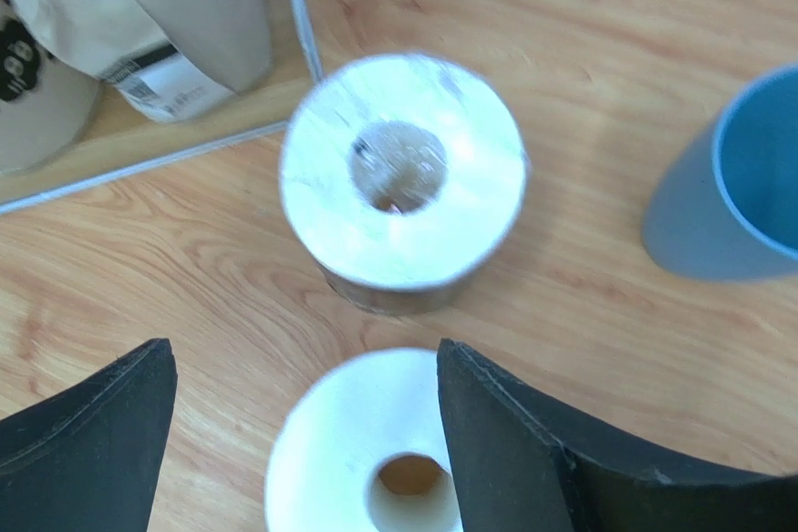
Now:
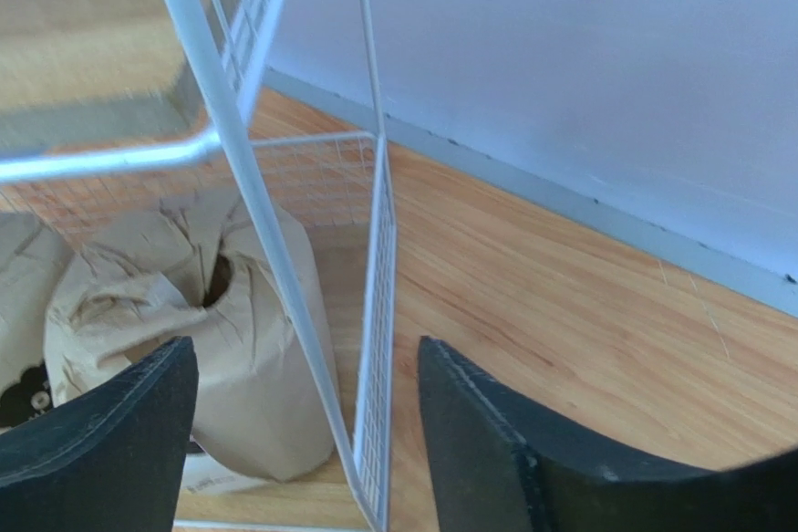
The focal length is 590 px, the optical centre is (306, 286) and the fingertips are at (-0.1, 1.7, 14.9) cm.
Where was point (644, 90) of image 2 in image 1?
out of view
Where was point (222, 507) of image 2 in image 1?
[196, 132]
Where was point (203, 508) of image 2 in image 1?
[183, 136]
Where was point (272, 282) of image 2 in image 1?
out of view
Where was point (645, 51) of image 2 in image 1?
out of view
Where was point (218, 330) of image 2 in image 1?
out of view
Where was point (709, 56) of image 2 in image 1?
out of view
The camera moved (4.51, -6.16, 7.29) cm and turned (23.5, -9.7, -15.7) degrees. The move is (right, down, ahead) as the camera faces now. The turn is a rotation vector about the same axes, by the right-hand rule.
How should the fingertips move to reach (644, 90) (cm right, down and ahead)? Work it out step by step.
Same point in image 1: out of view, so can't triangulate
Depth by eye ~ 30.8 cm
Right of the camera ~ 17.9 cm
Down from the camera ~ -10.3 cm
From the fingertips = (right, down, depth) - fingertips = (17.9, -10.3, 30.8) - (-0.1, 1.7, 14.9) = (18.0, -12.0, 15.9) cm
Is that point where the fingertips would close? no
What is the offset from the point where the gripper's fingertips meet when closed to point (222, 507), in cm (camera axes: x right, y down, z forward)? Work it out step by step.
Same point in image 1: (196, 132)
Lens distortion: small
Corrected for the turn = (196, 132) rotated by (-23.5, 9.7, 15.7) degrees = (310, 367)
Parallax in y = 367 - 507 = -140 px
Pixels from centre = 367 - 286 = 81 px
Depth = (focal length * move down - pixels from centre * move ahead) / parallax = (590 * (-6.16) - 81 * 7.29) / (-140) = (-3634.4 - 590.49) / (-140) = -4224.89 / (-140) = 30.2 cm
Right of the camera = (x - centre x) * depth / focal length = (222 - 306) * 30.2 / 590 = -4.3 cm
Down from the camera = (y - centre y) * depth / focal length = (507 - 286) * 30.2 / 590 = 11.3 cm
From the fingertips = (right, down, depth) - fingertips = (-4.3, 11.3, 30.2) - (-0.1, 1.7, 14.9) = (-4.2, 9.6, 15.3) cm
Is that point where the fingertips would close? no
